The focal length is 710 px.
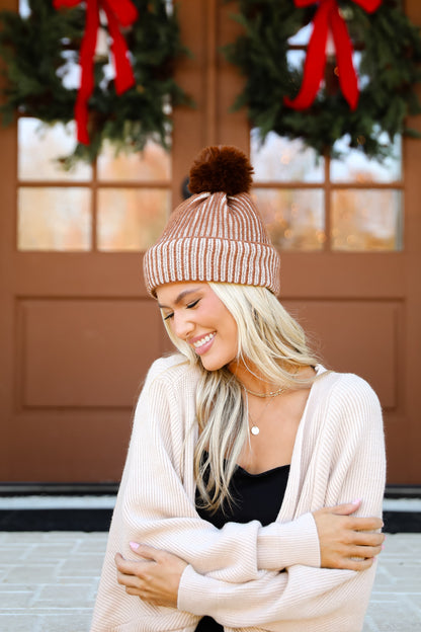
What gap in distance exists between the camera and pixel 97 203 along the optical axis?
3.72 m

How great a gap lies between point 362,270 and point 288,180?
61 cm

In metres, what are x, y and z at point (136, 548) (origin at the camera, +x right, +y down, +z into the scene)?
(-0.15, 0.48, 1.47)

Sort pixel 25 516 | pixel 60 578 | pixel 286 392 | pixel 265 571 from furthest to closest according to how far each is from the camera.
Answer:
pixel 25 516 → pixel 60 578 → pixel 286 392 → pixel 265 571

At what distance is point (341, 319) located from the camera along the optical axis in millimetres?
3686

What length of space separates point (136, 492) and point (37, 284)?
2380 millimetres

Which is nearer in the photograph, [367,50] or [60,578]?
[60,578]

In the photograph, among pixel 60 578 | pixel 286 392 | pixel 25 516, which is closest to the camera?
pixel 286 392

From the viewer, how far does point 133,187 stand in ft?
12.2

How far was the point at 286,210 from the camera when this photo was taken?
3736 mm

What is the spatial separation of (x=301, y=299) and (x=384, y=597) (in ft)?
5.61

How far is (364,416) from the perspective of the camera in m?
1.50

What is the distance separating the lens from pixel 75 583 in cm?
242

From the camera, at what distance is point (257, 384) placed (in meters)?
1.72

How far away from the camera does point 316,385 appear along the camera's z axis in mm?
1599

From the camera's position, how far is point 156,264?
159 centimetres

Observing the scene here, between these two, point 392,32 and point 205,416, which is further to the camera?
point 392,32

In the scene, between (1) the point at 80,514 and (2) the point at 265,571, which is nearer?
(2) the point at 265,571

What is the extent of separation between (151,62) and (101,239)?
0.92 m

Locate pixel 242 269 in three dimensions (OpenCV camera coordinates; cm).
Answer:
(7, -10, 157)

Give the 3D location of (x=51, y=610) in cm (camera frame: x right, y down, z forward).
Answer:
(-49, 91, 219)

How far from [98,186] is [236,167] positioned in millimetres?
2214

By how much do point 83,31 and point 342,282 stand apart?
5.95 feet
